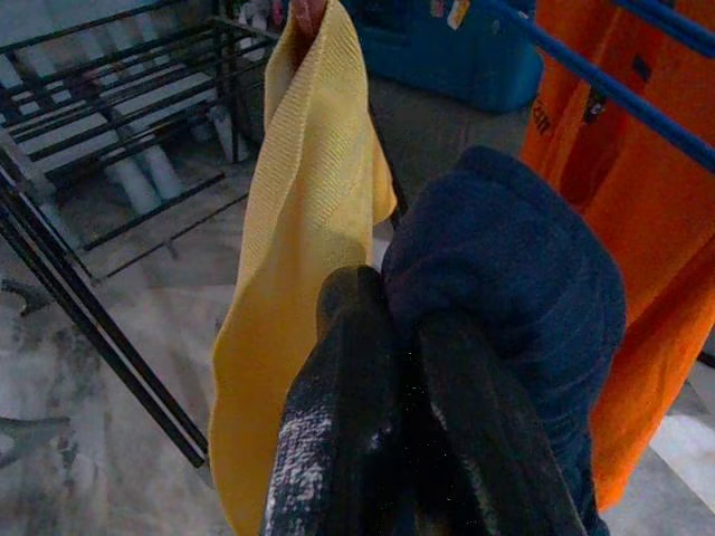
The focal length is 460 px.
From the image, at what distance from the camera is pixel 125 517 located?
2.427ft

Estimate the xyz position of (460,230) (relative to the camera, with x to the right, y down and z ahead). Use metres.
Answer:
(0.018, -0.006, 0.081)

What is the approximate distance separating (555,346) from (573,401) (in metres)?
0.02

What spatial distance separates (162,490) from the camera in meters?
0.77

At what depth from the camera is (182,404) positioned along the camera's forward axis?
0.84 m

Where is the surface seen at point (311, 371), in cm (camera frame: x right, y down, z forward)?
(-0.7, 1.5, 6.4)

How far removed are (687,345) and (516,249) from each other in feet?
1.14

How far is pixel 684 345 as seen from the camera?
0.34m

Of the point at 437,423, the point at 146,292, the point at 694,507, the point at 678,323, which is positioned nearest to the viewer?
the point at 437,423

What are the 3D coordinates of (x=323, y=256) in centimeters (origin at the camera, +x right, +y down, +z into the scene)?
(-1.0, -0.3, 12.0)

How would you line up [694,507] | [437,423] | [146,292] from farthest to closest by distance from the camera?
[146,292] > [694,507] > [437,423]

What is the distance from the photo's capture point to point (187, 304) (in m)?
0.99

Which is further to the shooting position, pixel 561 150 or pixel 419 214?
pixel 561 150

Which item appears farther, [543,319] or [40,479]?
[40,479]

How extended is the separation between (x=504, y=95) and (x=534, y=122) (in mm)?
243

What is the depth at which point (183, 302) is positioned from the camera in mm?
998

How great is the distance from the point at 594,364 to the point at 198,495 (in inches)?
32.67

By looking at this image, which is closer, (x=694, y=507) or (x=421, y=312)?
(x=421, y=312)

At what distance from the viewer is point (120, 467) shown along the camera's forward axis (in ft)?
2.61

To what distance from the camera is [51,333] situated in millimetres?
992

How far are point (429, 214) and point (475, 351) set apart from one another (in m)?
0.03

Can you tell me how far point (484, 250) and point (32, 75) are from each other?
1219mm

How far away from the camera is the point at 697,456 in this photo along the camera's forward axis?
0.75 meters
